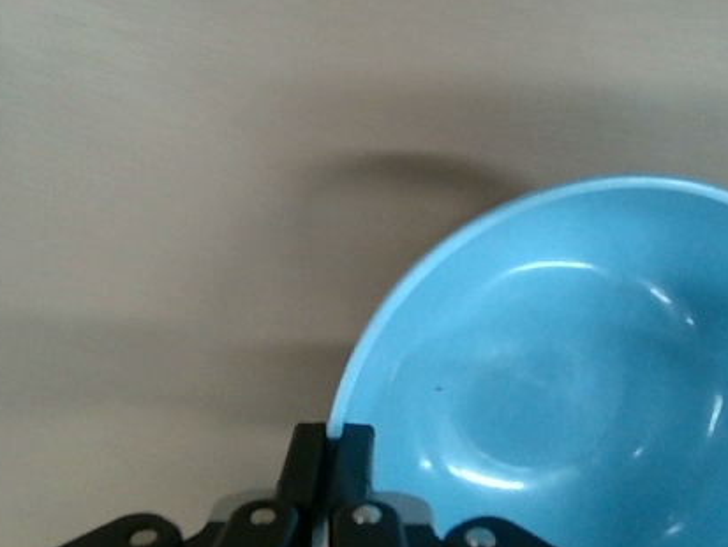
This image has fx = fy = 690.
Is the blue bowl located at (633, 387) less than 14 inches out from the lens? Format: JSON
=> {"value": true}
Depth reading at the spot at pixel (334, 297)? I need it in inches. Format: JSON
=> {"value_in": 8.7}
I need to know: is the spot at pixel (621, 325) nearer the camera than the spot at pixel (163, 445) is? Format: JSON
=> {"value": true}
